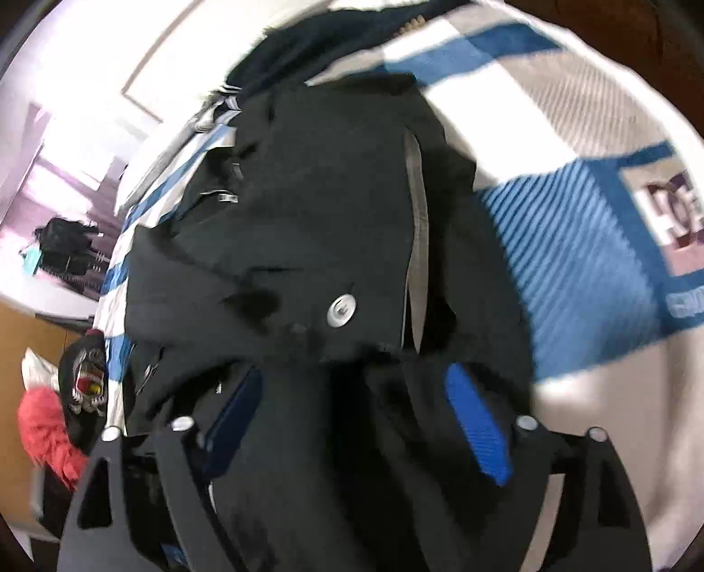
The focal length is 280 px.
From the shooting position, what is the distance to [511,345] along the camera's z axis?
0.381 feet

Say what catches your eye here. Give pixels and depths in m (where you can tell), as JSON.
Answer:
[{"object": "bedspread", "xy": [581, 264], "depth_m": 0.114}, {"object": "silver snap button", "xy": [341, 311], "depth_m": 0.155}, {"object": "dark printed garment", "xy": [85, 382]}]

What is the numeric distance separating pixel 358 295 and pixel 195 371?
0.576 feet

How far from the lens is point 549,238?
0.13 meters

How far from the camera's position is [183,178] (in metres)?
0.69

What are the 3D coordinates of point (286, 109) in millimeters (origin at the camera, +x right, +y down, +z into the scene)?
(-77, -210, 275)

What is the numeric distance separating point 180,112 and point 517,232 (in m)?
1.31

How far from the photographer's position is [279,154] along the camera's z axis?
9.81 inches

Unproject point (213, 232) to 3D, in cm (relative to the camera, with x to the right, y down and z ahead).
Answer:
(-14.4, -5.6, 26.1)

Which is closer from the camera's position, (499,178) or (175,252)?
(499,178)

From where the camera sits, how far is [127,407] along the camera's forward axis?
11.57 inches

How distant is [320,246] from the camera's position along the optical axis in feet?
0.60

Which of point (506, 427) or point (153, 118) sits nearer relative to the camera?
point (506, 427)

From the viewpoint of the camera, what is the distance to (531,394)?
0.11 m

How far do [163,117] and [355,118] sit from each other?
6.827 feet

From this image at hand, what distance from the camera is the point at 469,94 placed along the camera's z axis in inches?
8.58

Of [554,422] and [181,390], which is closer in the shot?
[554,422]

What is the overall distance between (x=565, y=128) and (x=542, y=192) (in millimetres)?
79
